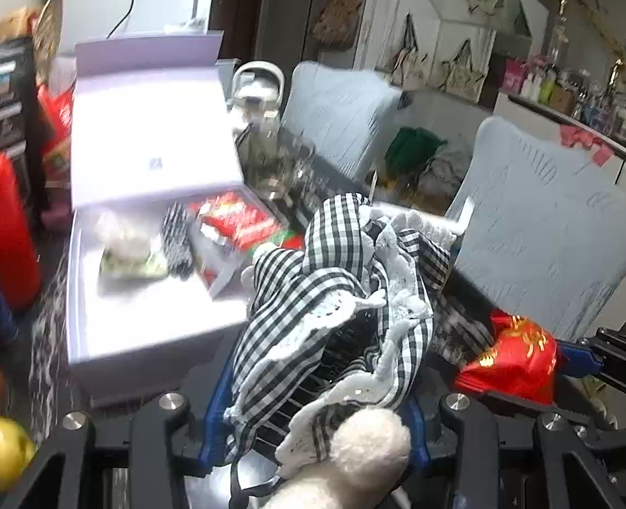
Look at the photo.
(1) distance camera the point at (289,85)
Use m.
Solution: Estimated at 3.18 meters.
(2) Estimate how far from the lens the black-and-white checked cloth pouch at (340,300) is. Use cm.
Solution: I'd estimate 8 centimeters.
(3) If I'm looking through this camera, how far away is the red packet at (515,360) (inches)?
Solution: Roughly 5 inches from the viewpoint.
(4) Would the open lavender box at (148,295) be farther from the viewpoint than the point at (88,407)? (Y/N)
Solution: Y
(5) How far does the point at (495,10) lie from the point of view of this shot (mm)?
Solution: 1895 millimeters.
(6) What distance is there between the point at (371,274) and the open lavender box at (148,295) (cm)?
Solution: Best guess: 29 centimeters.
